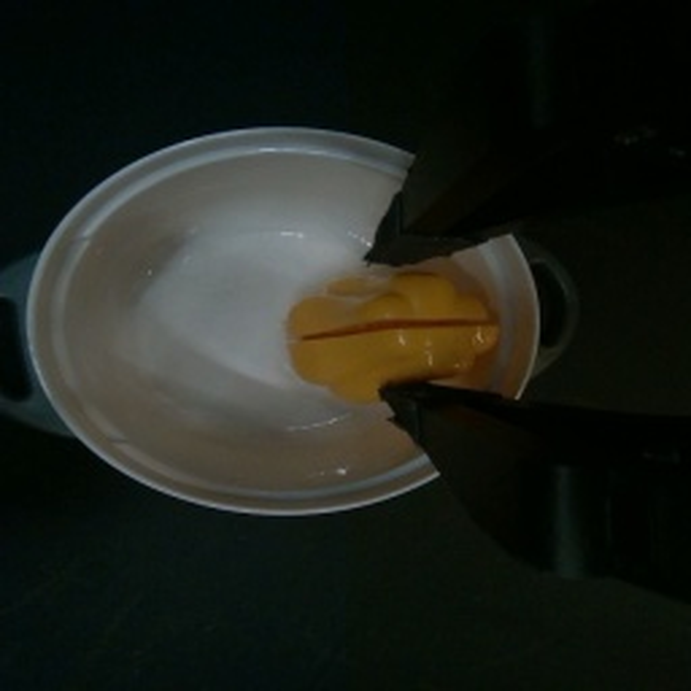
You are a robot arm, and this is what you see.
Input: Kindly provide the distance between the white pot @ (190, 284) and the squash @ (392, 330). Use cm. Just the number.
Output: 8.2
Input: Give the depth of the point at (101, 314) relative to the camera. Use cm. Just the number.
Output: 15.3
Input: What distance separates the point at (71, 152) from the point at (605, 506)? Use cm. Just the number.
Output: 18.9
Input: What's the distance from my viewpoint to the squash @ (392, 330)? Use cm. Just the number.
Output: 13.1
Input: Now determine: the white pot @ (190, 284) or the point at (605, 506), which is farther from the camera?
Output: white pot @ (190, 284)
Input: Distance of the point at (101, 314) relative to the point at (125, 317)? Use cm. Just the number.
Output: 1.8
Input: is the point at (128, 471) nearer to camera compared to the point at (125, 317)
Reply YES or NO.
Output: YES
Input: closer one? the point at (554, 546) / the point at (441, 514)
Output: point at (554, 546)
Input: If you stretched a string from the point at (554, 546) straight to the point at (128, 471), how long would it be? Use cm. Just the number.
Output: 9.6
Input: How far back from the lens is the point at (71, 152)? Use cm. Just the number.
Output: 17.3
